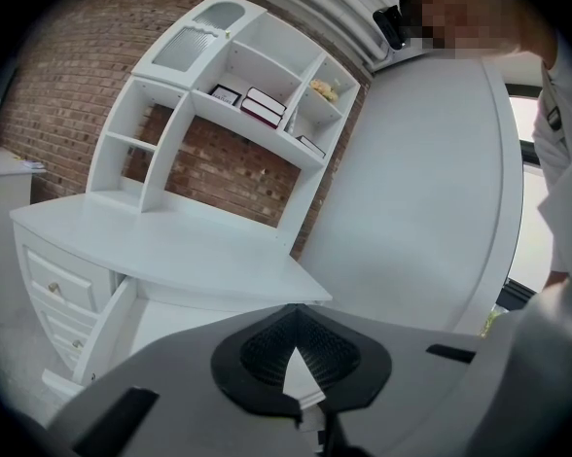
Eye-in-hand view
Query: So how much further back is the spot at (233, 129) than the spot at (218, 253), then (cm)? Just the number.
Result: 20.7
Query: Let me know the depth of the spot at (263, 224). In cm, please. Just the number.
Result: 90.9
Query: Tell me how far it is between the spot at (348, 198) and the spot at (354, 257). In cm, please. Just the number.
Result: 40.0
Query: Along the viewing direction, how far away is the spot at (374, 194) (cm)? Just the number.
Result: 79.5
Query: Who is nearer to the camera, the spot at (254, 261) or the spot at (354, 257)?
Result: spot at (254, 261)
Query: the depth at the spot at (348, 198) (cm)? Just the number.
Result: 94.3
